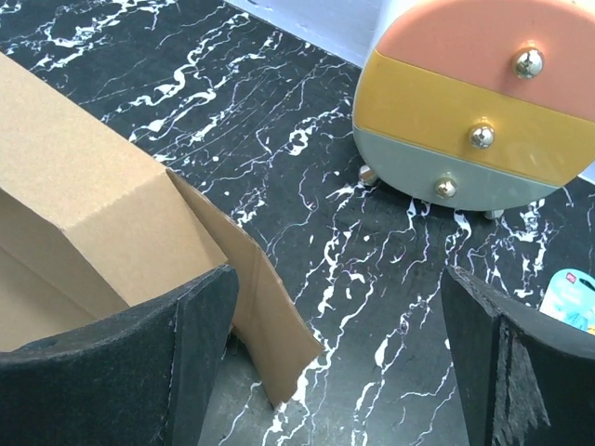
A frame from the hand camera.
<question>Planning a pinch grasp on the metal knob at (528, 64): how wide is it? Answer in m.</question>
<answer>roughly 0.021 metres</answer>
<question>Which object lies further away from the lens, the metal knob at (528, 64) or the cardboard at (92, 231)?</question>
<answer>The metal knob is the more distant one.</answer>
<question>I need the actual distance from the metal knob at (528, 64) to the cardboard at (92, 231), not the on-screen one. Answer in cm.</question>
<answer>Close to 29.3 centimetres.</answer>
